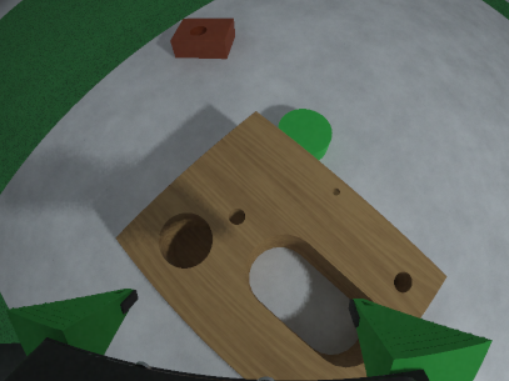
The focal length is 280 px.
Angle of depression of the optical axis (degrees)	68
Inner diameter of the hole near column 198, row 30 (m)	0.02
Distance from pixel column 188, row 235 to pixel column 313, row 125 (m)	0.15
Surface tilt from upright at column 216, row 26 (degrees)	90
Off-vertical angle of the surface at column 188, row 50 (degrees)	0
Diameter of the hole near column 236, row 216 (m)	0.01
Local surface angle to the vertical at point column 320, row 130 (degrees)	90
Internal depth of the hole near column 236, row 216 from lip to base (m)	0.01
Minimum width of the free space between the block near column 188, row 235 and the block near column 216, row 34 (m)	0.13
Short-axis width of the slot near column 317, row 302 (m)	0.05
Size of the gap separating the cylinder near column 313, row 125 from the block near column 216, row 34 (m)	0.12
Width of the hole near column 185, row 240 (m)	0.04
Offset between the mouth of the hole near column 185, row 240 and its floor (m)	0.04
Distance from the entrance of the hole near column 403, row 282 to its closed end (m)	0.03
